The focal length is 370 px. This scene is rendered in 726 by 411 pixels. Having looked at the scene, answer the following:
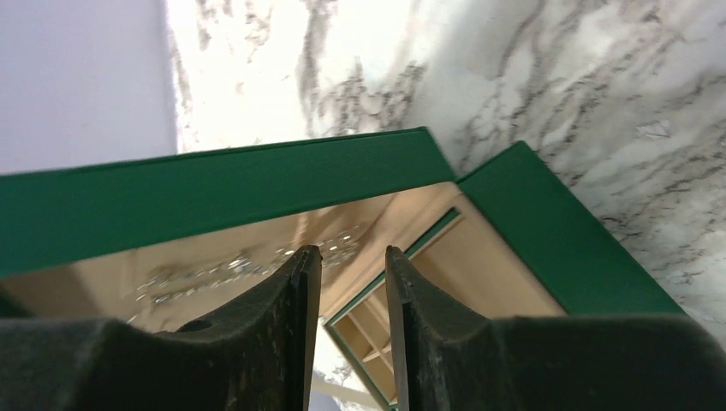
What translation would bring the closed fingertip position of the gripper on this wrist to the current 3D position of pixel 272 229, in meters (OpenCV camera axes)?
(-0.036, -0.009, 0.017)

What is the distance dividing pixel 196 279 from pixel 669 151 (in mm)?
212

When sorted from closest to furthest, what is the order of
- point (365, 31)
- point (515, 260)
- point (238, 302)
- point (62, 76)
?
point (238, 302)
point (515, 260)
point (365, 31)
point (62, 76)

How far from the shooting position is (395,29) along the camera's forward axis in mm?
219

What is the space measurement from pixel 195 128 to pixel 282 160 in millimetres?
490

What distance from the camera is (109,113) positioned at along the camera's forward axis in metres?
0.539

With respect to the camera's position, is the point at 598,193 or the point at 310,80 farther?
the point at 310,80

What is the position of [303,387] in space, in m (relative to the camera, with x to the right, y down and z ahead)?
(-0.019, 0.054, 0.111)

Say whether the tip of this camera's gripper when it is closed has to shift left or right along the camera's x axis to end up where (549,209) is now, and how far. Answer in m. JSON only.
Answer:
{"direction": "right", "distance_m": 0.090}

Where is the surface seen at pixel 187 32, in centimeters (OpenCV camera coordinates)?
(-20.9, -20.7, 43.3)

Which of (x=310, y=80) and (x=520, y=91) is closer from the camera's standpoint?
(x=520, y=91)

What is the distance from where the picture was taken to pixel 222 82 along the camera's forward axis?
0.423m

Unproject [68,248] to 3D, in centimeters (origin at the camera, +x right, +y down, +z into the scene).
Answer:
(-7.9, 1.1, 9.7)

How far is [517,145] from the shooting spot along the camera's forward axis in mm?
185

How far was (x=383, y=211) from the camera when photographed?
7.84 inches

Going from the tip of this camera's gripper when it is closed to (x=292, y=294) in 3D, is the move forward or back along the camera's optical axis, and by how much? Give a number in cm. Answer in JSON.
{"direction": "back", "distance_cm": 4.9}

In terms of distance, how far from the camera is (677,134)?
14.4cm

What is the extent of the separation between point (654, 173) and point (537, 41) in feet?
0.249

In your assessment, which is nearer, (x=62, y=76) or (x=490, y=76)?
(x=490, y=76)

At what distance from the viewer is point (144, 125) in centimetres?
60.2

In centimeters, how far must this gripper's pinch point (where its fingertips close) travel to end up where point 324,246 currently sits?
5.9

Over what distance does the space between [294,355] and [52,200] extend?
0.079 metres

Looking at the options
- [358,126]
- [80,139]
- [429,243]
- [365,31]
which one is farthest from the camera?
[80,139]

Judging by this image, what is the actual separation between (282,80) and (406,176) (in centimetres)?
22.2

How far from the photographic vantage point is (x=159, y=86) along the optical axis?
55.5cm

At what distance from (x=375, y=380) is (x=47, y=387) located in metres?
0.317

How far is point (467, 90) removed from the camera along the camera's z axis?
7.95 inches
